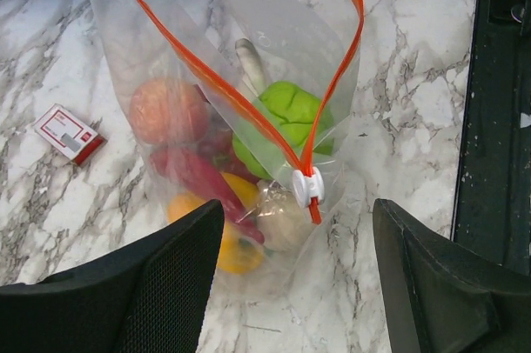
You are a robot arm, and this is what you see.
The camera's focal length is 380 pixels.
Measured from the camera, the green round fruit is 238mm away.
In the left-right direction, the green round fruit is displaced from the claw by 8mm left.
